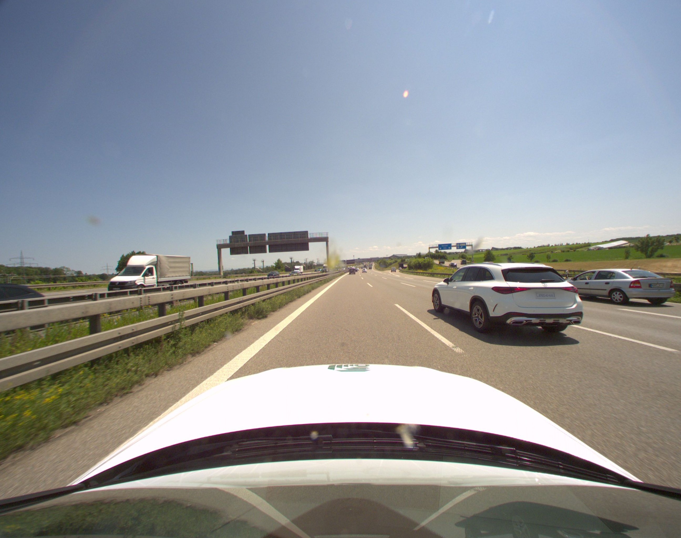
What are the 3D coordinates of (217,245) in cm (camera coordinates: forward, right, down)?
(5459, -2742, -462)

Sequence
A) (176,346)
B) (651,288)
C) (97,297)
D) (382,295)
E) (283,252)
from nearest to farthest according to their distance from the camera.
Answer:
(176,346) < (97,297) < (651,288) < (382,295) < (283,252)

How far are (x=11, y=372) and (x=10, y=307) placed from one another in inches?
148

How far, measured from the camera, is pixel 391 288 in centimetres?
2096

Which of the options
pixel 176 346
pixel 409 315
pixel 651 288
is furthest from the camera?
pixel 651 288

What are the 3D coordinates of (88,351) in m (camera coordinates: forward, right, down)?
(3.27, -3.30, 1.07)

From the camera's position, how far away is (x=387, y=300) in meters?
12.6

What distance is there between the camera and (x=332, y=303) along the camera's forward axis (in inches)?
456

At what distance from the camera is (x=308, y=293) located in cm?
1680

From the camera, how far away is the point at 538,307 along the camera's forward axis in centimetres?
425

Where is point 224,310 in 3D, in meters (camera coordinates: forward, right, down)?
(6.75, -3.19, 1.12)

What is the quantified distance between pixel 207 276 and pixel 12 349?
4917 centimetres

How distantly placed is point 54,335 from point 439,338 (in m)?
7.89

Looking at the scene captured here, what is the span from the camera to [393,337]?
5718mm

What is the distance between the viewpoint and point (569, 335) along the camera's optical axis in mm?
4013

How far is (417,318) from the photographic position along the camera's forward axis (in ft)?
25.8

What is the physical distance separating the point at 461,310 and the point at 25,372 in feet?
25.7

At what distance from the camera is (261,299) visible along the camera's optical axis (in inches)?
327

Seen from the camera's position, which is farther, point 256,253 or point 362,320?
point 256,253

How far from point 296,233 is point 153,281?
119 ft

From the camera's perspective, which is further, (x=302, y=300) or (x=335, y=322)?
(x=302, y=300)

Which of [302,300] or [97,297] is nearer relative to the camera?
[97,297]

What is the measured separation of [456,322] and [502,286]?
7.34 ft
